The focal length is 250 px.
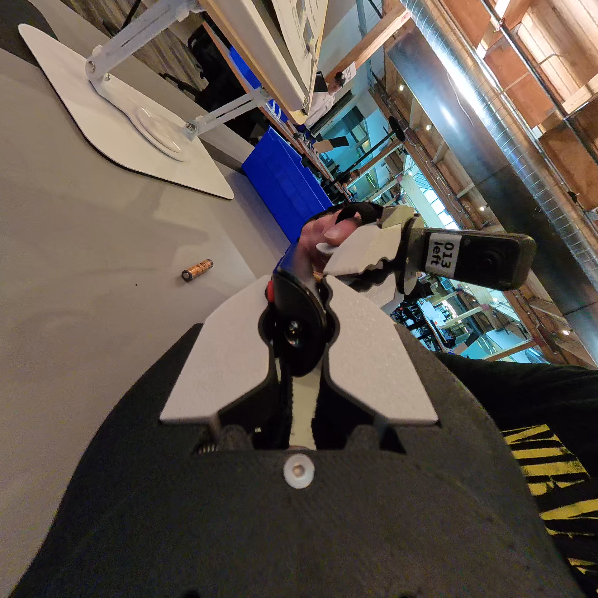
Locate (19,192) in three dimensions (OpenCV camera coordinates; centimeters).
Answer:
(-18.1, -6.9, 16.3)

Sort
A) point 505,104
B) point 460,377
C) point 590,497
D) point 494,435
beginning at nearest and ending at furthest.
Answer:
point 494,435, point 590,497, point 460,377, point 505,104

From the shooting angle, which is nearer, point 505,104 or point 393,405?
point 393,405

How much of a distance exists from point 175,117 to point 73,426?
0.470 metres

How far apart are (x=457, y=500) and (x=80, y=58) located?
480mm

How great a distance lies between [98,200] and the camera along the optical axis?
20.9 centimetres

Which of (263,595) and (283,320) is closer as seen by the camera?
(263,595)

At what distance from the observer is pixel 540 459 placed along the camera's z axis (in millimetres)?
291

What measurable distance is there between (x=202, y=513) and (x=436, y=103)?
16.776 feet

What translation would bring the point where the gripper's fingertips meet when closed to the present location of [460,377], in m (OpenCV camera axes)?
(0.270, 0.141, 0.277)

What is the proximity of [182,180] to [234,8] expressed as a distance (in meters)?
0.174

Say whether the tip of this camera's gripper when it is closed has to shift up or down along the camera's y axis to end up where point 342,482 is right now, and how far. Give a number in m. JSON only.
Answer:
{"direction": "down", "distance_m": 0.045}

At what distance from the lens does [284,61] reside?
0.931ft

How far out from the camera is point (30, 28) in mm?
245

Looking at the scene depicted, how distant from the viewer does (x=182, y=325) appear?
0.211m

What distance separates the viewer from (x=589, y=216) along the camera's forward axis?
309.9 cm

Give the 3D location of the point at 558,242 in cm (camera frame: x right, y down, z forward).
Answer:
(353.1, -77.0, 341.7)

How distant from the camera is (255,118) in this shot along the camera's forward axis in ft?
7.215

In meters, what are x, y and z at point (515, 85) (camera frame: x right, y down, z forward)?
(2.750, -2.711, 3.181)

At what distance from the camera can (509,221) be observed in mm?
3666

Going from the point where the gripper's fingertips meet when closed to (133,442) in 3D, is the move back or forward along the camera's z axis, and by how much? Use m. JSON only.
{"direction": "back", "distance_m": 0.086}

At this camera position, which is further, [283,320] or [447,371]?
[283,320]

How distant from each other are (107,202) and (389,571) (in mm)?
280

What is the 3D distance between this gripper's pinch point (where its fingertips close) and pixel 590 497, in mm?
359

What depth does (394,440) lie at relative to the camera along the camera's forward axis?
60 millimetres

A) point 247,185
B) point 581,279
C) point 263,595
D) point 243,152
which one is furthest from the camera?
point 581,279

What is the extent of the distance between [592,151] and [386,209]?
150.92 inches
